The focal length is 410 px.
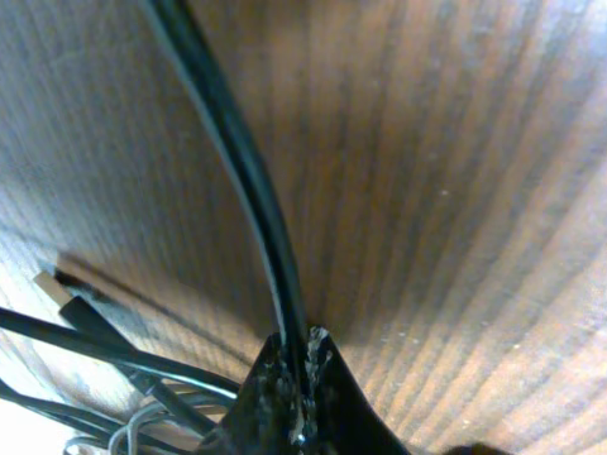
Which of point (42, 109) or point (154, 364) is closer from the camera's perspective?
point (42, 109)

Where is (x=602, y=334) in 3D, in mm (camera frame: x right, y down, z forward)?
(49, 17, 67)

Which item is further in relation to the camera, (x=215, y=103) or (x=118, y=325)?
(x=118, y=325)

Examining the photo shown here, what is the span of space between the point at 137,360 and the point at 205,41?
9.4 centimetres

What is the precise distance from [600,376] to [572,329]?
0.014 meters

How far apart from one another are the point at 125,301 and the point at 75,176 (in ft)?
0.144

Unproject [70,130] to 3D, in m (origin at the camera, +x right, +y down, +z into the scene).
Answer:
(-0.044, -0.018, 0.076)

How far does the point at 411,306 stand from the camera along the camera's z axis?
0.078 m

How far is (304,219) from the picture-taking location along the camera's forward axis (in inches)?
2.84

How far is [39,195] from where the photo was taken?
0.095 m

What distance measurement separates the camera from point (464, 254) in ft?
0.216

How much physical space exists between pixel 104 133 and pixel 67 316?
6.9cm

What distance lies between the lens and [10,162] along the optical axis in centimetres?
9.0

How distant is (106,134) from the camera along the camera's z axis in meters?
0.074

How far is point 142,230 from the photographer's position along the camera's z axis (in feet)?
0.296

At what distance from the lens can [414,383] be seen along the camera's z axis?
0.095m
